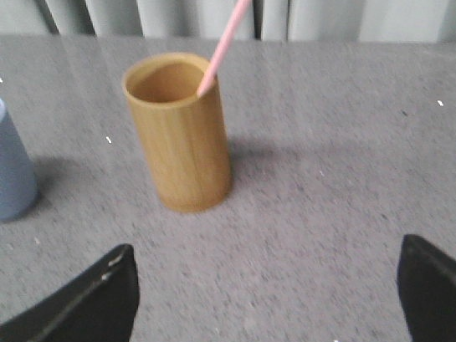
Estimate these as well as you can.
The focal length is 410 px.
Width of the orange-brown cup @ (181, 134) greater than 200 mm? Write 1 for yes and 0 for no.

0

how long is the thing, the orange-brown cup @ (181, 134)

148 mm, roughly.

